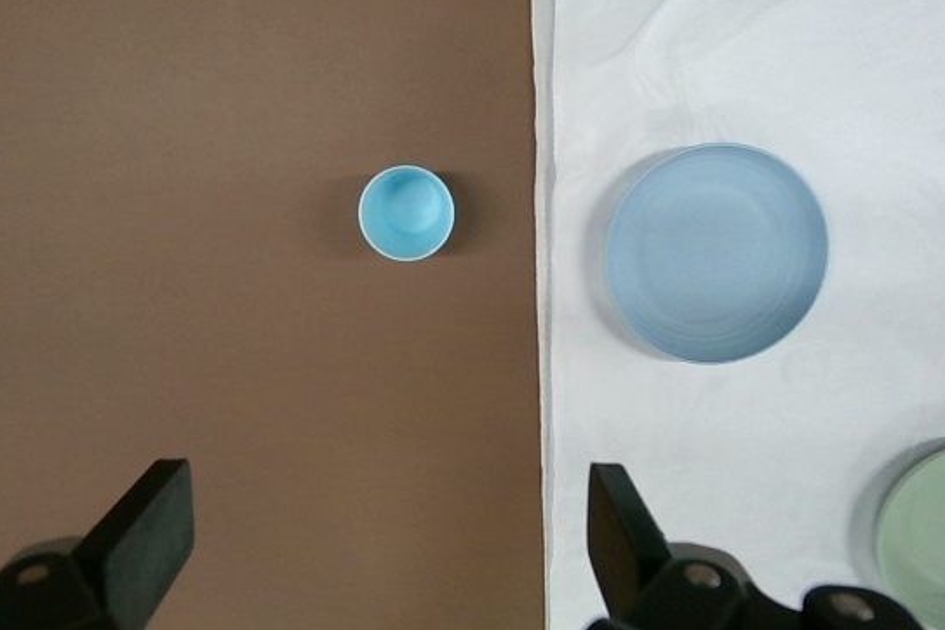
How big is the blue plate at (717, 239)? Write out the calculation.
True size ≈ 19.5 cm
Edges: (606, 253), (825, 253)
Apparent size = 825 - 606 = 219 px
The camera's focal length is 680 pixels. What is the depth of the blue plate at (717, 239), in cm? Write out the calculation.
Depth = focal length × true size / apparent size = 680 × 19.5 / 219 = 60.5 cm
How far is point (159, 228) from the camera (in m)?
0.62
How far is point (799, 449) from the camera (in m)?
0.62
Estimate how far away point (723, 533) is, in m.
0.63
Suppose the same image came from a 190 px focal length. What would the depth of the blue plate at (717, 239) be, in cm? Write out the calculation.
Depth = focal length × true size / apparent size = 190 × 19.5 / 219 = 16.9 cm
